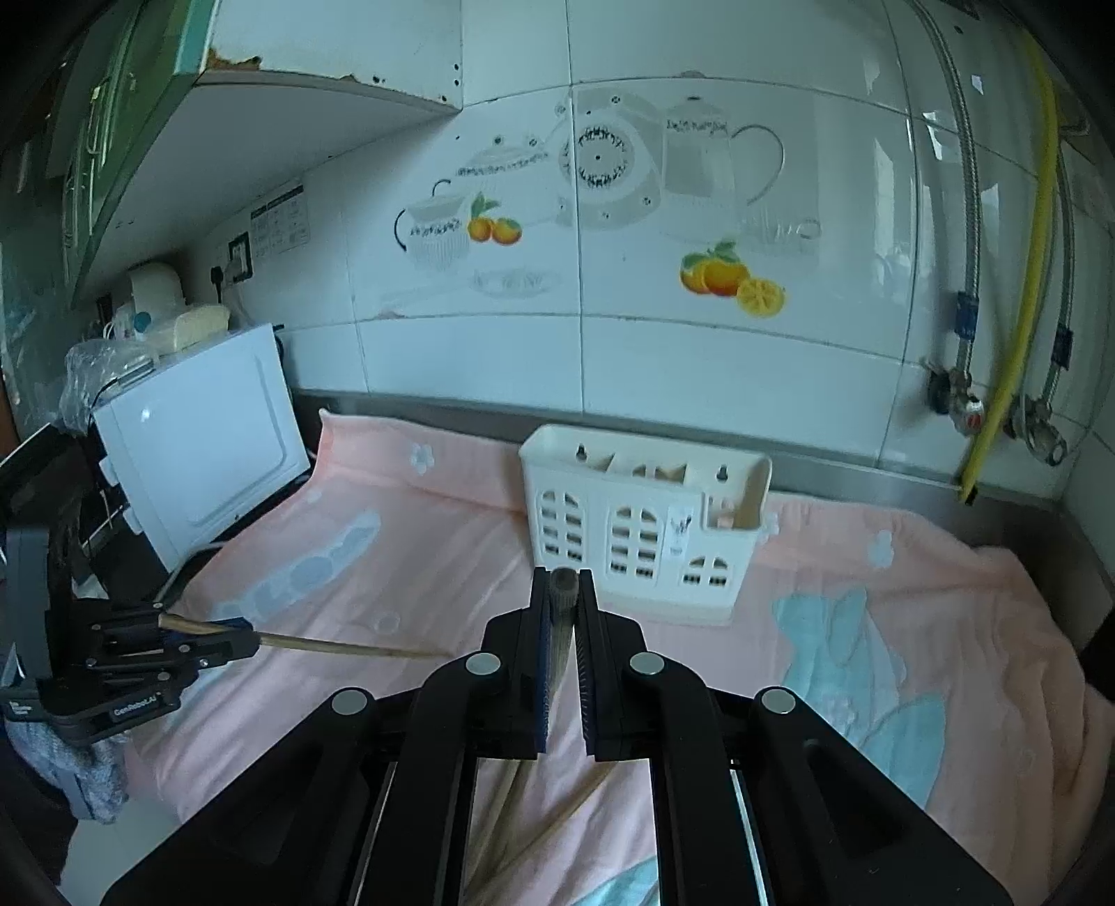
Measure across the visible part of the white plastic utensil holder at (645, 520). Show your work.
True span ≈ 19.0 cm
Edges: (526, 509), (758, 543)
Span in the image = √((758 - 526)² + (543 - 509)²) = 234 px
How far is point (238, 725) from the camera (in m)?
0.24
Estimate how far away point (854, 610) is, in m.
0.34
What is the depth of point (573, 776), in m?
0.24
